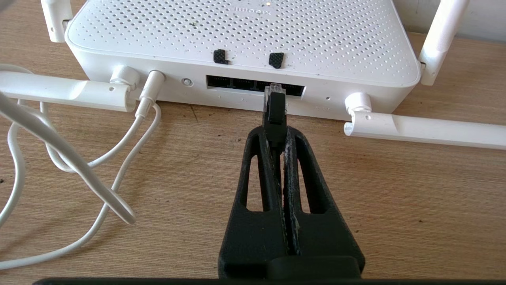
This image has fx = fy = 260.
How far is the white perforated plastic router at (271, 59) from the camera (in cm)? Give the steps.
Actual size ≈ 19.1 cm
Endpoints: (77, 59), (416, 59)
Size in pixels = 416 − 77 = 339 px
Depth = focal length × actual size / size in pixels = 260 × 19.1 / 339 = 14.6 cm
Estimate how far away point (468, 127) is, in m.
0.139
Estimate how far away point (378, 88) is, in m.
0.139
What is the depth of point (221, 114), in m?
0.160
